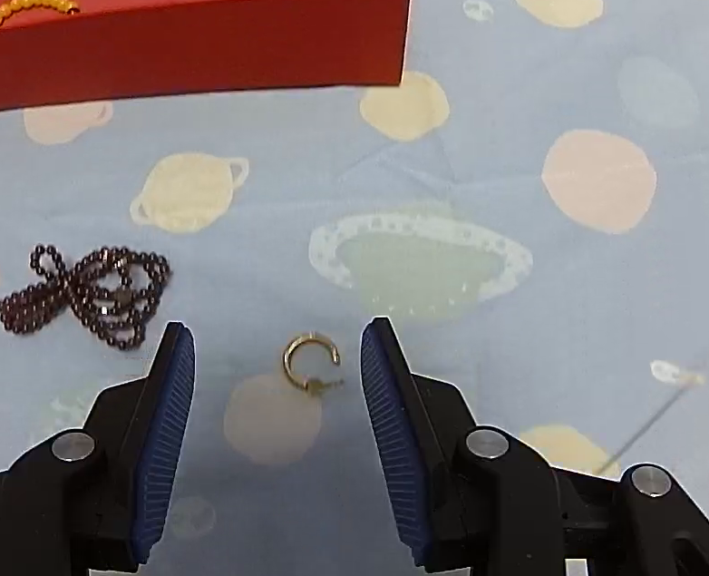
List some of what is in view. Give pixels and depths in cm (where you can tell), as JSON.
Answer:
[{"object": "red tray", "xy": [138, 59], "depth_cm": 19.0}, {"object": "dark purple bead strand", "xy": [92, 286]}]

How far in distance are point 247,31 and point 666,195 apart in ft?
0.557

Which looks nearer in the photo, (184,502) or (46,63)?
(184,502)

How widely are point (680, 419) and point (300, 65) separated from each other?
0.612 feet

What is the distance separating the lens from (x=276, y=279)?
0.183m

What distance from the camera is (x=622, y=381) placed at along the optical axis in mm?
168

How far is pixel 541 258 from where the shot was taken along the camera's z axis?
0.604ft

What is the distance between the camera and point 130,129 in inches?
8.11

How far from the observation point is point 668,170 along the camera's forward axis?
0.196 metres

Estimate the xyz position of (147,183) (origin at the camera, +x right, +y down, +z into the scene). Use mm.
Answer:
(-77, -38, 196)

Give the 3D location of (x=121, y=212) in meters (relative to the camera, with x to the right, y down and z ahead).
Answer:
(-0.085, -0.026, 0.192)

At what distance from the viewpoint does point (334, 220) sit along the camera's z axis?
0.624ft

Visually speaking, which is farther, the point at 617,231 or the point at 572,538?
the point at 617,231

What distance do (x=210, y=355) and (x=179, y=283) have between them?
2.8 centimetres

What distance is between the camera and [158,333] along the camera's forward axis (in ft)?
0.575

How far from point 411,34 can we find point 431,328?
0.423ft

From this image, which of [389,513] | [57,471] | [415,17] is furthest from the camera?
[415,17]

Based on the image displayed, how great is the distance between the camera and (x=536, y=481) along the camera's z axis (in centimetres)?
7.7
